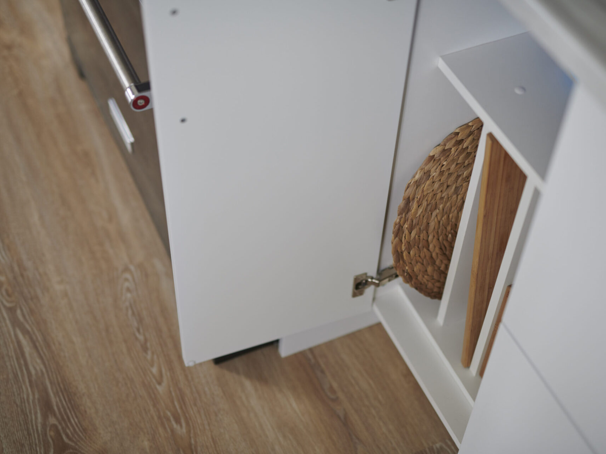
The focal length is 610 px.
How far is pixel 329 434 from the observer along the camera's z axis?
3.19 feet

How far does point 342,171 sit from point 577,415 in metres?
0.39

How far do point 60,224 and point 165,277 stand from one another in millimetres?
259

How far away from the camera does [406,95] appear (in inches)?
28.7

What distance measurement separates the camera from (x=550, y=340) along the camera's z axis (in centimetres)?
48

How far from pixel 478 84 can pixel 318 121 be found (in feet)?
0.60

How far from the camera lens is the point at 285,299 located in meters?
0.90

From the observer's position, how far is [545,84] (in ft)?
2.31

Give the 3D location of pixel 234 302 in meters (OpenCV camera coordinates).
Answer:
(-0.10, 0.11, 0.86)

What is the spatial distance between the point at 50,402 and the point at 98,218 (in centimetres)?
41

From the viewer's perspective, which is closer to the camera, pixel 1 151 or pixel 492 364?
pixel 492 364

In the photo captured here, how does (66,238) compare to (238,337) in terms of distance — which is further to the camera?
(66,238)

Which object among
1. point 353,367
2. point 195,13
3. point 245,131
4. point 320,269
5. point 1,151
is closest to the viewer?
point 195,13

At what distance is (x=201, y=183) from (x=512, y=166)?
0.36 m

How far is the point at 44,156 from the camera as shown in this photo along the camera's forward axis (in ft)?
4.50

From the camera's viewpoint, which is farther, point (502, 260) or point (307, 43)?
point (502, 260)

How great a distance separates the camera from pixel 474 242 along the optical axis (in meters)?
0.79

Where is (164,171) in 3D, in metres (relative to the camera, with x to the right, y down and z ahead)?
(-0.15, -0.06, 0.66)

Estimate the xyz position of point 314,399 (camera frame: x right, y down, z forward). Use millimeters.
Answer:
(20, 288, 1015)

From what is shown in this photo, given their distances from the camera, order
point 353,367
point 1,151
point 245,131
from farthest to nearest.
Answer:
point 1,151
point 353,367
point 245,131

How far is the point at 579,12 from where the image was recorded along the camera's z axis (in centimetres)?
41

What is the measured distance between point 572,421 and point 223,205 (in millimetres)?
432

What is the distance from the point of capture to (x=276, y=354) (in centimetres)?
108
